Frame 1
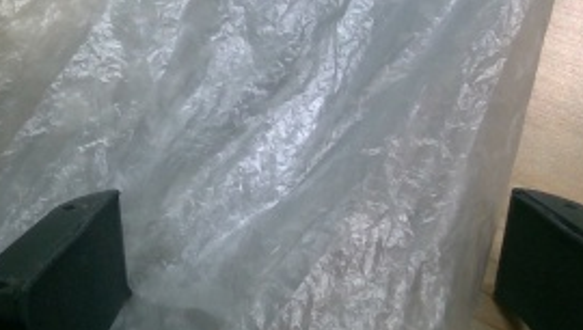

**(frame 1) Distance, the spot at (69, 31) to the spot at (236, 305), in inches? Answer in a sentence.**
The spot at (69, 31) and the spot at (236, 305) are 3.9 in apart.

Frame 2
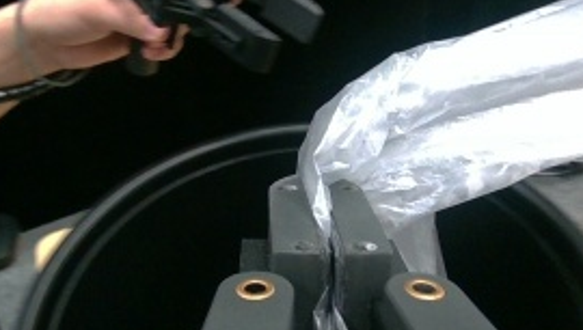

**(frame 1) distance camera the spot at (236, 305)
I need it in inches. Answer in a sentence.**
From the lens, the spot at (236, 305) is about 3.7 in away.

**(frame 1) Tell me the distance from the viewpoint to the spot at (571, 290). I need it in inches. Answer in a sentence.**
The spot at (571, 290) is at a depth of 2.9 in.

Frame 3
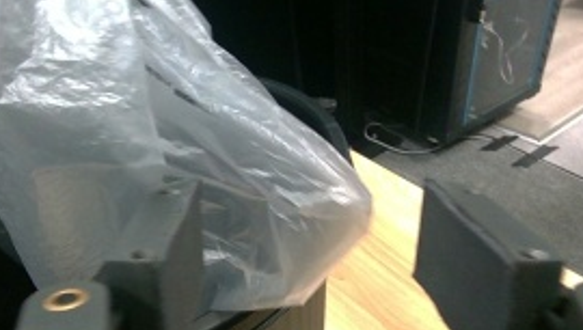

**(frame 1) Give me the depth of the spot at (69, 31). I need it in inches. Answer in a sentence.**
Measured from the camera, the spot at (69, 31) is 5.5 in away.

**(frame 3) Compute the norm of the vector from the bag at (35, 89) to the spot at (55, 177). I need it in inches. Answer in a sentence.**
The real-world distance between the bag at (35, 89) and the spot at (55, 177) is approximately 1.2 in.

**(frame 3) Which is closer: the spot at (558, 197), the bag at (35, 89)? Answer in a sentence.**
In the comparison between the spot at (558, 197) and the bag at (35, 89), the closer to the camera is the bag at (35, 89).

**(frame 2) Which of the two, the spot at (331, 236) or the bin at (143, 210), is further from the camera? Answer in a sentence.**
Measured from the camera, the farther of the spot at (331, 236) and the bin at (143, 210) is the bin at (143, 210).

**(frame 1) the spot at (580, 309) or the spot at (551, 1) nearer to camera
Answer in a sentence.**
Of the spot at (580, 309) and the spot at (551, 1), the camera is closer to the spot at (580, 309).

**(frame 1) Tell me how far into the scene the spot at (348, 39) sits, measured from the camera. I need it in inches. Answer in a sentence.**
The image puts the spot at (348, 39) at a depth of 5.5 in.

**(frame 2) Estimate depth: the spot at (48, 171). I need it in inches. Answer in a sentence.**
The estimated depth of the spot at (48, 171) from the camera is 52.8 in.

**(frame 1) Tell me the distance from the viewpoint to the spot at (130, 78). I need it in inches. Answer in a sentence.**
Relative to the camera, the spot at (130, 78) sits at a depth of 5.1 in.

